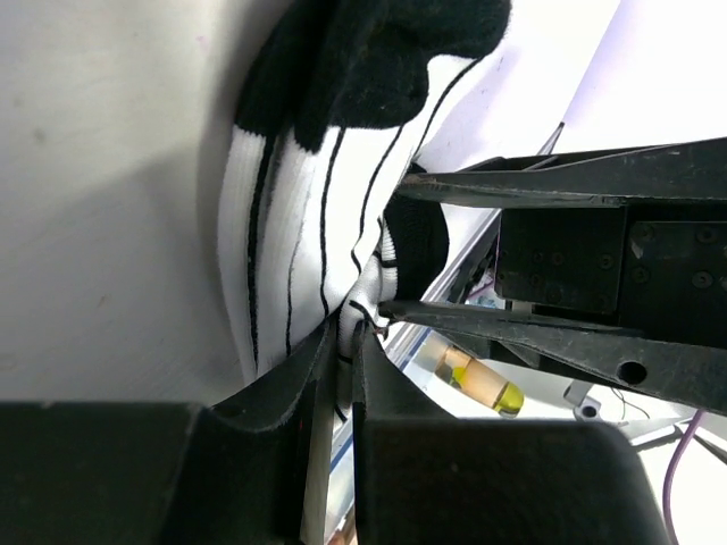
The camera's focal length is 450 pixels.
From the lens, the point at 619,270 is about 0.163 meters away.
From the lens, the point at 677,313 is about 0.151 meters away.
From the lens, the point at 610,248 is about 0.164 meters away.
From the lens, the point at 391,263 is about 0.157 meters away.
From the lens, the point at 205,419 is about 0.039 meters away.
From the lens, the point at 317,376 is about 0.109 meters away.
